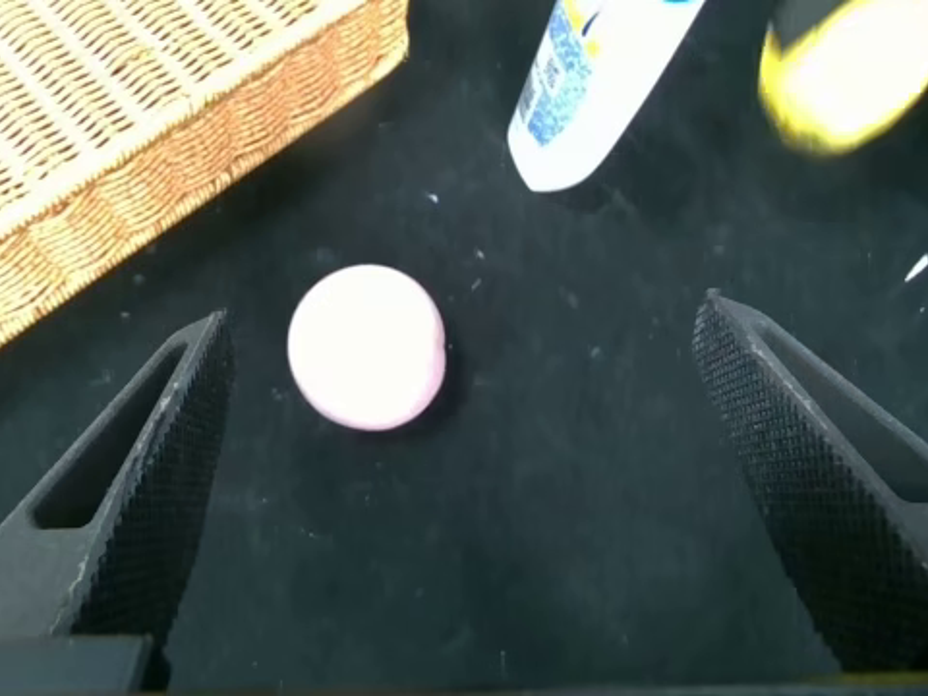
Q1. Before I do anything, I need to know how wide the pink ball at (368, 343) is. A rough figure will do.
A1. Looks like 6 centimetres.

Q2. i need the depth for the pink ball at (368, 343)
A rough figure will do.
A2. The pink ball at (368, 343) sits about 25 centimetres away.

Q3. What distance is there between the white bottle at (590, 87) and the pink ball at (368, 343)? A rough figure will do.
A3. It's about 13 centimetres.

